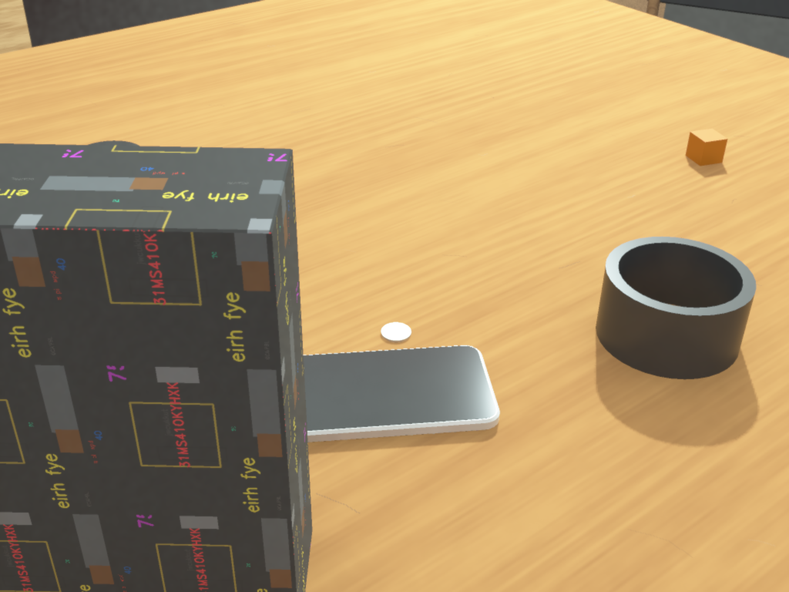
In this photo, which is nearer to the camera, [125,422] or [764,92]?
[125,422]

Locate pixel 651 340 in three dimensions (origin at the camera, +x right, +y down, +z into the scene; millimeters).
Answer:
(155, 27, 572)

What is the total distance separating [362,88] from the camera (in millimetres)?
970

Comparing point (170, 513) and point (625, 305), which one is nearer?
point (170, 513)

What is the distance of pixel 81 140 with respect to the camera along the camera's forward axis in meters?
0.857

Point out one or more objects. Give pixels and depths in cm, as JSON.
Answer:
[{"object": "phone", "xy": [397, 393], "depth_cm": 55.4}, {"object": "cube", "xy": [706, 146], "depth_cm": 81.9}]

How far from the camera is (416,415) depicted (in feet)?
1.766

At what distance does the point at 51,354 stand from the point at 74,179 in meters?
0.063

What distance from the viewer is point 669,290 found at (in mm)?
644

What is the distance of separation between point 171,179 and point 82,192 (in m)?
0.030

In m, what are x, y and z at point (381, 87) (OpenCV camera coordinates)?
(-0.014, -0.214, 0.973)

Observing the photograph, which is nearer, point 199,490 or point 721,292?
point 199,490

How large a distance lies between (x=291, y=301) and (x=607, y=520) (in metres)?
0.222

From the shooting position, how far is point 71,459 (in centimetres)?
36.4

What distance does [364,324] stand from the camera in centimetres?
62.6

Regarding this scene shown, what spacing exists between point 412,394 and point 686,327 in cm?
16.7

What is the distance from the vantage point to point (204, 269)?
31.5 centimetres

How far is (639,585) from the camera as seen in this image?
45.1 centimetres
